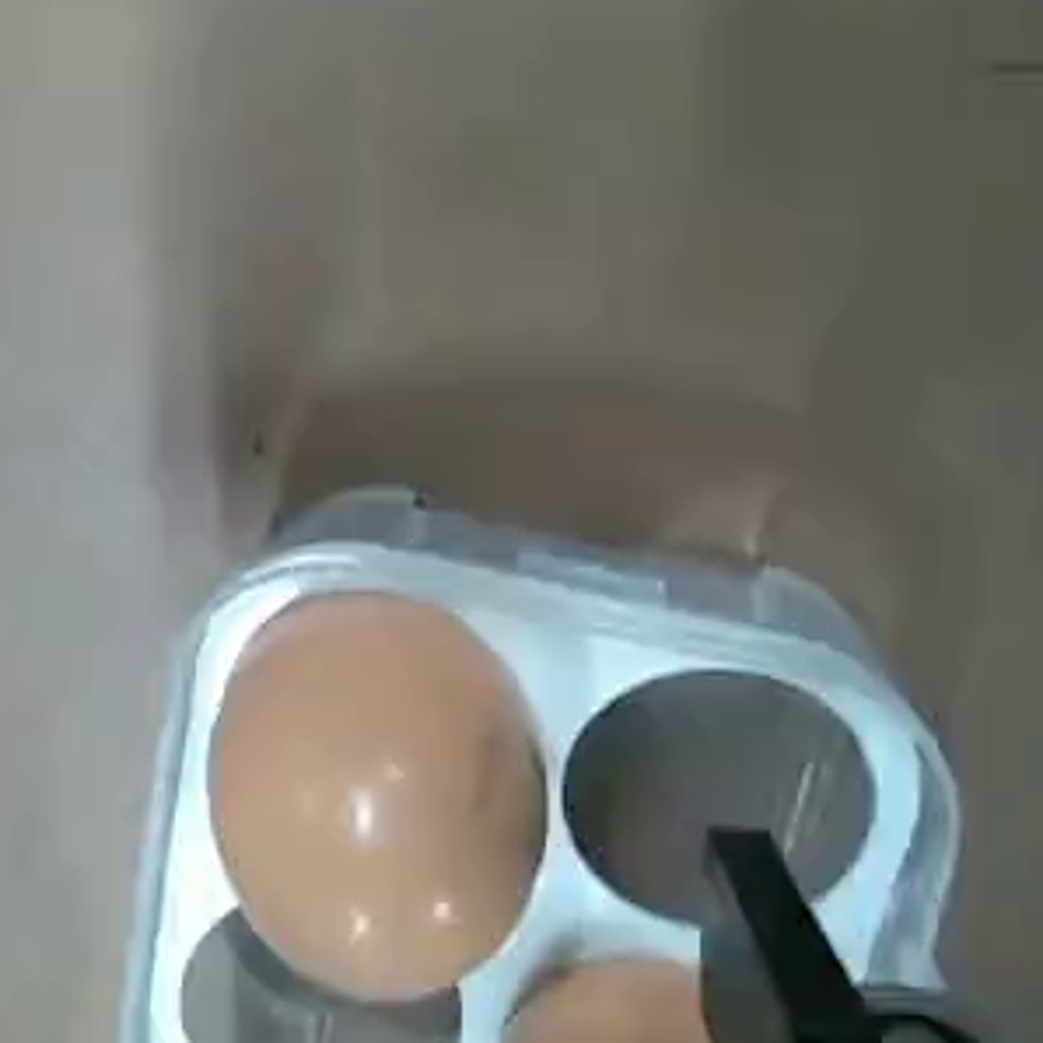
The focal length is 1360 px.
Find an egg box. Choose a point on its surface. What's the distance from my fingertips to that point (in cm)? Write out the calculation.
Where the fingertips would meet: pixel (340, 859), depth ≈ 15.6 cm
Egg box: pixel (698, 659), depth ≈ 16.7 cm
Forward = object depth - fingertip depth = 16.7 - 15.6 = 1.1 cm
Right of the fingertips ≈ 4.3 cm
Down from the fingertips ≈ -2.1 cm
Total distance = √(forward² + right² + down²) = √(1.1² + 4.3² + (-2.1)²) = 4.9 cm
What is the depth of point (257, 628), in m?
0.173
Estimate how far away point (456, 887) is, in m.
0.156
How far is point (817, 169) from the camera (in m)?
0.190
